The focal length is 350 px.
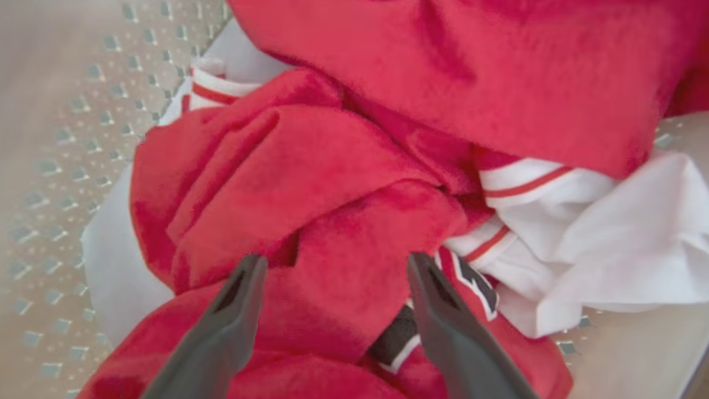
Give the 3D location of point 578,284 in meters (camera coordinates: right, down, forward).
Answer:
(0.076, 0.029, 0.121)

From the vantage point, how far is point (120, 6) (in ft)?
0.395

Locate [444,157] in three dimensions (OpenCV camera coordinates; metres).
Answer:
(0.031, -0.014, 0.127)

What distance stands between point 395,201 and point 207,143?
72 millimetres

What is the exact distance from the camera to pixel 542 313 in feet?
0.403

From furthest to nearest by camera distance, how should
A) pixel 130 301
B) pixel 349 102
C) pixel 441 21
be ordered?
pixel 130 301 > pixel 349 102 > pixel 441 21

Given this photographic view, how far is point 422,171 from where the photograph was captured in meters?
0.124

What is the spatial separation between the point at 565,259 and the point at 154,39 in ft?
0.585

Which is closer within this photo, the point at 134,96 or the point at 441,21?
the point at 441,21

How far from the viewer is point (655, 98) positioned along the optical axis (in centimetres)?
11.8

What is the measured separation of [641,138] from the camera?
119 millimetres

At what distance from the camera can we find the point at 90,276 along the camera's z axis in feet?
0.489

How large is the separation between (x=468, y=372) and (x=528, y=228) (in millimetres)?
78

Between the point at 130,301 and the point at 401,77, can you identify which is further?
the point at 130,301

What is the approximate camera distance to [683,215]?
0.102 meters

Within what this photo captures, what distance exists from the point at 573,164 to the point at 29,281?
19.7 centimetres

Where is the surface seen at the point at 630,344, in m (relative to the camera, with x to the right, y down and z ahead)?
(0.102, 0.053, 0.128)

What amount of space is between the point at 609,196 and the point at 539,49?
53 millimetres

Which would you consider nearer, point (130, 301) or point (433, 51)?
point (433, 51)

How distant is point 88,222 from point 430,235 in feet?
0.490

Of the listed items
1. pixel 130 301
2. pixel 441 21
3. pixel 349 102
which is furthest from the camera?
pixel 130 301

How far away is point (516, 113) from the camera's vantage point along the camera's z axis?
0.366 feet

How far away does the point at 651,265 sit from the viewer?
107mm
